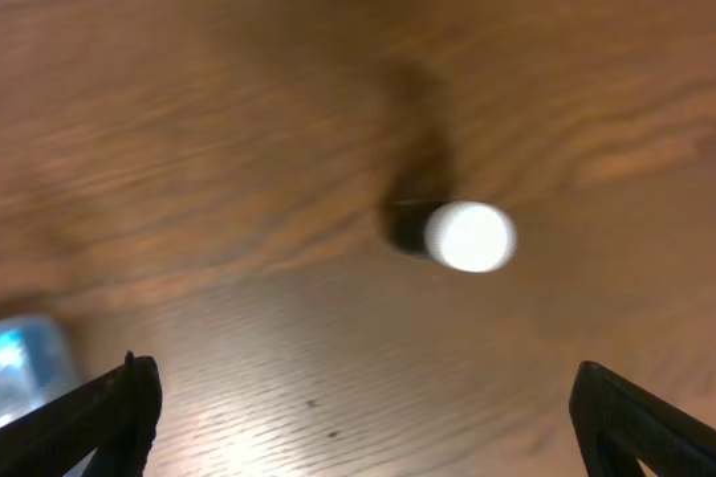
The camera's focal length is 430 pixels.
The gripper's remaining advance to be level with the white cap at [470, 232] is 3.7in.
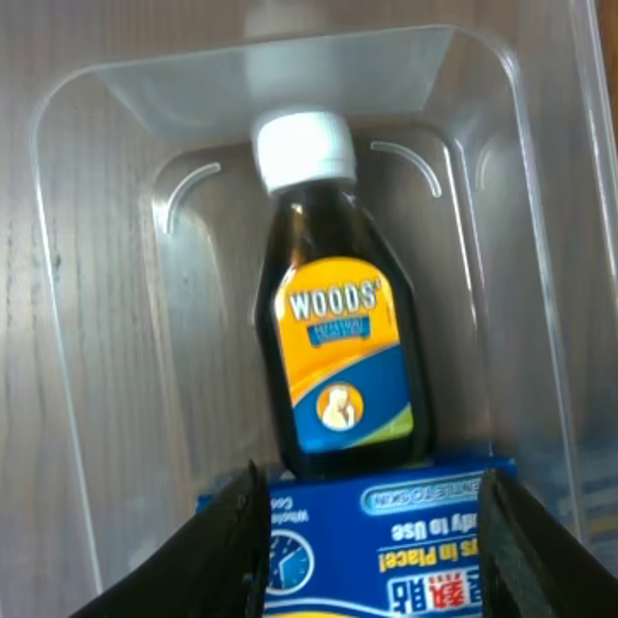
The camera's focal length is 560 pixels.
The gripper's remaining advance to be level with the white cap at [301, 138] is 4.2in.
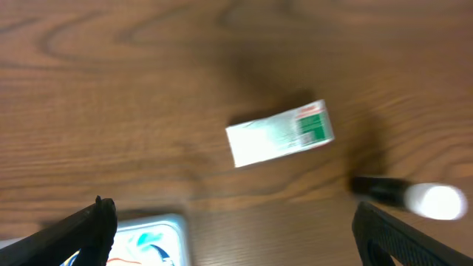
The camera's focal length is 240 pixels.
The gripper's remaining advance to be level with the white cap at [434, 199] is 3.5in.
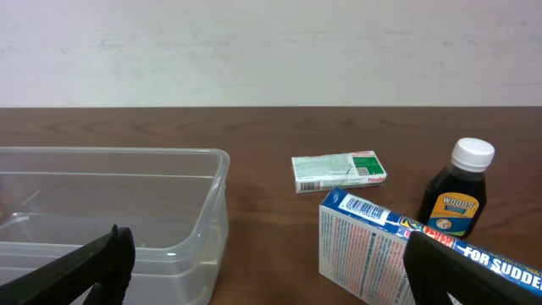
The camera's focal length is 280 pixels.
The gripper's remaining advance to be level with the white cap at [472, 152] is 5.9in.
